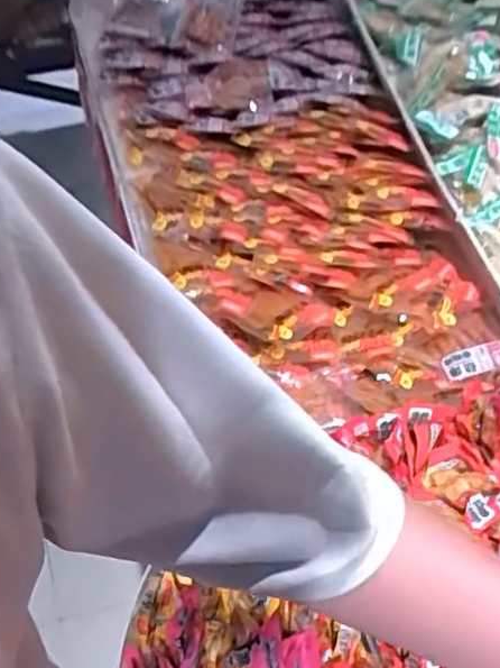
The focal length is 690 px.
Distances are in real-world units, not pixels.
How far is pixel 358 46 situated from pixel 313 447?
933 mm

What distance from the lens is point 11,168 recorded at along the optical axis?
9.04 inches

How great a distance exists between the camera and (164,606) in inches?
22.49

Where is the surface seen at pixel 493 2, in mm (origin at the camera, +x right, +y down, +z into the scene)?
(349, -461, 1167)

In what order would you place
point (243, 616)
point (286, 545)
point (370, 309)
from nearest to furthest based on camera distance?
point (286, 545) < point (243, 616) < point (370, 309)

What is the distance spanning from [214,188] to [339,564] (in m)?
0.700

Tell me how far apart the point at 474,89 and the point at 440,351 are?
16.64 inches

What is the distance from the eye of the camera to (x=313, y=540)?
14.16 inches

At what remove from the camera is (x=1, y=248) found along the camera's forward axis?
217mm

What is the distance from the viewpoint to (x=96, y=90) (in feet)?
3.749

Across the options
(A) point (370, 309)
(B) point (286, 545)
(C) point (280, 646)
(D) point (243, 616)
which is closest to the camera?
(B) point (286, 545)

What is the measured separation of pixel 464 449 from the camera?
2.285 ft

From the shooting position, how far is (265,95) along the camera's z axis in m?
1.084

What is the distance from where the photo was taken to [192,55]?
1130mm

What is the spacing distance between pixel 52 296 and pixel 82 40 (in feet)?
3.565

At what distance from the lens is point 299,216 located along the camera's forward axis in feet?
3.085

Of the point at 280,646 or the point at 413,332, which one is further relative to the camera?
the point at 413,332

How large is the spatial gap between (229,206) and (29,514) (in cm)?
73.0

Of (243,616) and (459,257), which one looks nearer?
(243,616)

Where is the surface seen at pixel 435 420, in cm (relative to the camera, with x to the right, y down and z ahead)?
(19.0, 9.4, 72.7)

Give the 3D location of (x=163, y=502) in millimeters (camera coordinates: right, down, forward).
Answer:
(-43, 84, 333)

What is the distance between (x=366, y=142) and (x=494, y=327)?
316 mm
